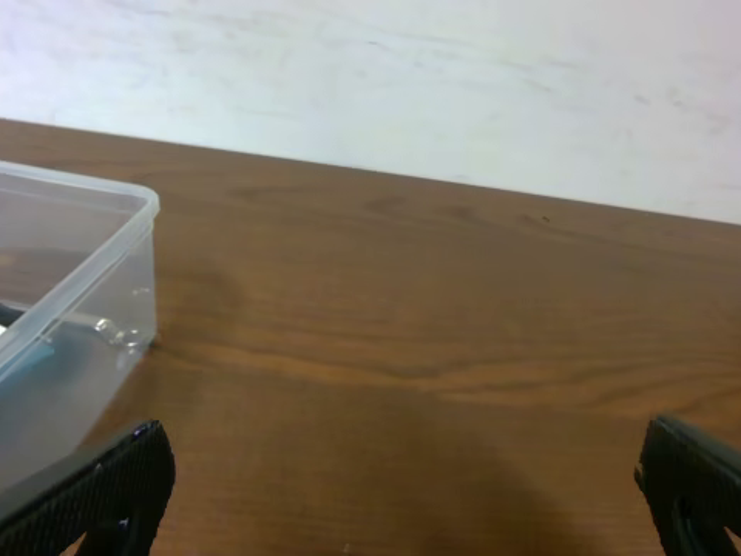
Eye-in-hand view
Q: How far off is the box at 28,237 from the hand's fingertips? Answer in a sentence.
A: The gap is 30.6 cm.
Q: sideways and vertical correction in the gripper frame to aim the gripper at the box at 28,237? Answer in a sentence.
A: It's 22.3 cm left and 3.1 cm down.
